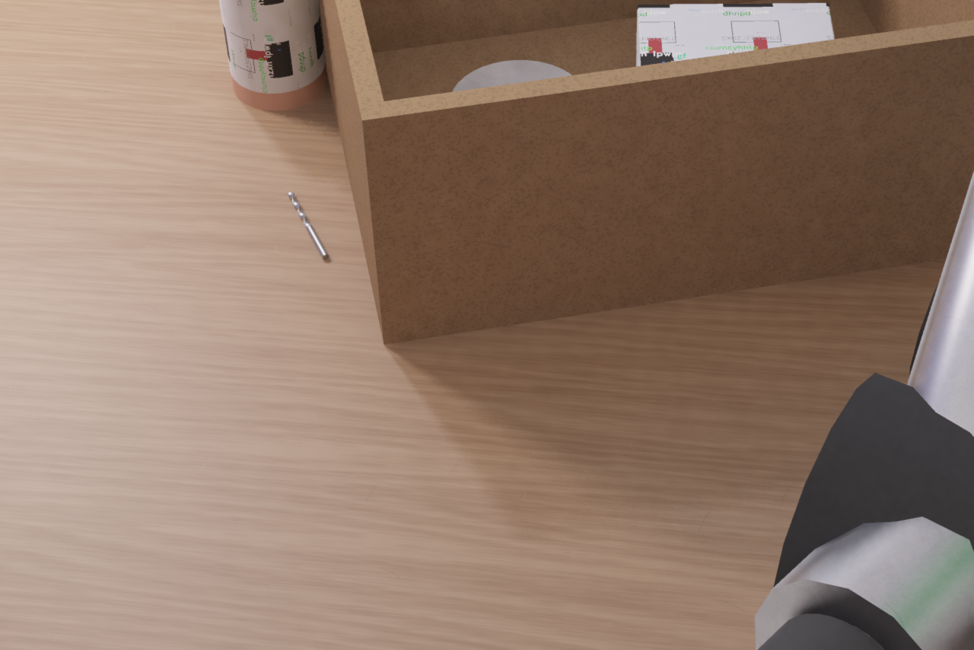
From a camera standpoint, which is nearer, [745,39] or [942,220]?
[942,220]

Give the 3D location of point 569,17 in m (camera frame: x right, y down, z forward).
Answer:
(0.059, -0.219, 1.328)

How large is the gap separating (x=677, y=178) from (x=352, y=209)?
0.240 meters

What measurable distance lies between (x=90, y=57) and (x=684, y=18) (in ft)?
1.393

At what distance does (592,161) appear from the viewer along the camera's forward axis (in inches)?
41.15

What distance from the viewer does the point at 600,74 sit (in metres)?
1.018

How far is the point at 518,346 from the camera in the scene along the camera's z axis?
1111 millimetres

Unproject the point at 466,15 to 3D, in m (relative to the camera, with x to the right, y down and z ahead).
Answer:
(-0.014, -0.217, 1.310)

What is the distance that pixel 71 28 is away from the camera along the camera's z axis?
135.6 centimetres

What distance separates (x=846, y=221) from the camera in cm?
111.5

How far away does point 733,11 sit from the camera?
1.235m

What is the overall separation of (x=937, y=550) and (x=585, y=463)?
1.646 feet

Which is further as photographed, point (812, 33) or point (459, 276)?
point (812, 33)

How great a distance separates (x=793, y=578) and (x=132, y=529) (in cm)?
54.8

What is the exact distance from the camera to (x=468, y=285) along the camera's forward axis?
3.588ft

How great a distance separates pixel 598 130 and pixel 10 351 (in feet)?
1.247

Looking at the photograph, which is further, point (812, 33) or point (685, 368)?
point (812, 33)

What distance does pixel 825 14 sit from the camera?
122.9cm

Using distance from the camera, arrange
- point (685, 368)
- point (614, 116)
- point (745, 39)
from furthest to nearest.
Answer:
point (745, 39)
point (685, 368)
point (614, 116)

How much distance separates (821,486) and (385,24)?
2.612ft

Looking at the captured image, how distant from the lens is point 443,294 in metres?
1.095

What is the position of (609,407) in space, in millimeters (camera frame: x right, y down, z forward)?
(70, 48, 1074)

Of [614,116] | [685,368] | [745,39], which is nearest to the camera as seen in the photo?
[614,116]
